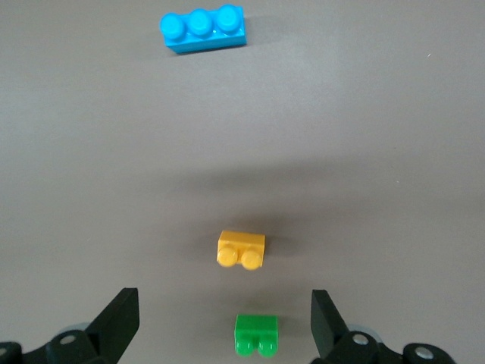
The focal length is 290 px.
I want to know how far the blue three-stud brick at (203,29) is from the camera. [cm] About 32.8cm
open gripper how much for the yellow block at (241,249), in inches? About 2.4in
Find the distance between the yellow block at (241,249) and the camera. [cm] About 39.3cm
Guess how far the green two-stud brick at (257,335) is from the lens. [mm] About 421mm
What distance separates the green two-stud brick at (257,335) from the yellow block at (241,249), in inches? About 5.3in
